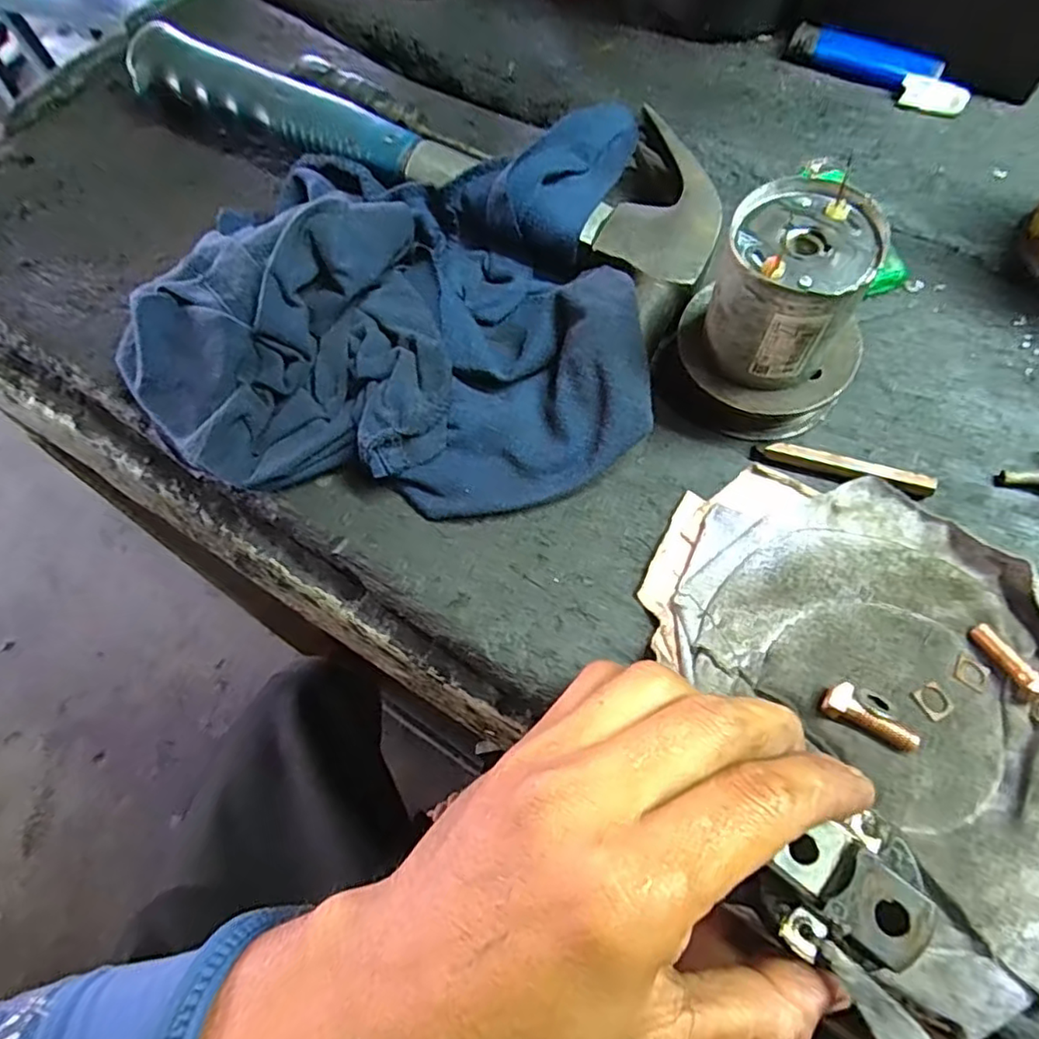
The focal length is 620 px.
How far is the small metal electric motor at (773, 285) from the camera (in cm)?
23.7
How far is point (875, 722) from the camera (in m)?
0.196
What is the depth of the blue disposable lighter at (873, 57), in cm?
33.8
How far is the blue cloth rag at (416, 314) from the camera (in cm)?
27.5
